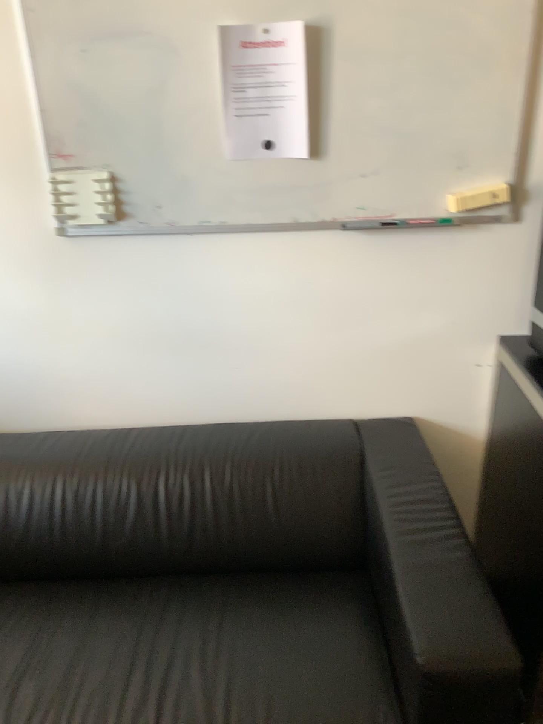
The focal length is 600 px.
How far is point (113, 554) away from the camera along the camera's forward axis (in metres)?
1.64

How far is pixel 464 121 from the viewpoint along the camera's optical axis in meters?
1.46

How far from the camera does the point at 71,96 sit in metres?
1.47

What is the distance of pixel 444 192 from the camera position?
1.53 meters

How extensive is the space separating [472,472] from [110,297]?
124 centimetres

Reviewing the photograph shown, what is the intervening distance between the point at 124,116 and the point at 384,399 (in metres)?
1.06

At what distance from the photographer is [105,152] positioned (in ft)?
4.99

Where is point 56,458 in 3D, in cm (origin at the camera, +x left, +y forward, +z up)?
(62, 173, -30)

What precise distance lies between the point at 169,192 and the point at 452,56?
758 mm

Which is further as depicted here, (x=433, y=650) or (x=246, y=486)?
(x=246, y=486)

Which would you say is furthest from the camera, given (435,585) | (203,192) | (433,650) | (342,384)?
(342,384)

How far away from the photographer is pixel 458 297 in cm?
167

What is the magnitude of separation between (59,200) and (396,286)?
933mm

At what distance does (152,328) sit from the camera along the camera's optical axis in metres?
1.74

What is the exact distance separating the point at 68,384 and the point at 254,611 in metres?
0.87

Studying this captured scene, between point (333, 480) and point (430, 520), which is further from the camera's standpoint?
point (333, 480)

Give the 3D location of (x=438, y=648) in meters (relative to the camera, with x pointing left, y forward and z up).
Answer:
(-0.30, 1.08, -0.53)

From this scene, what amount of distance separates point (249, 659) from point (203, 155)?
119cm

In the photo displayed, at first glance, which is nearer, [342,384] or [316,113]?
[316,113]

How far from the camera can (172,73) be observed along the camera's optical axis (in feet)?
4.72

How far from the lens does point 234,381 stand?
181 cm

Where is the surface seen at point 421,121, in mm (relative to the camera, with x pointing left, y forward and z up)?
(-369, 1465, 568)

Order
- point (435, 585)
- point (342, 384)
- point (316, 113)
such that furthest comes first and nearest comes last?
point (342, 384), point (316, 113), point (435, 585)
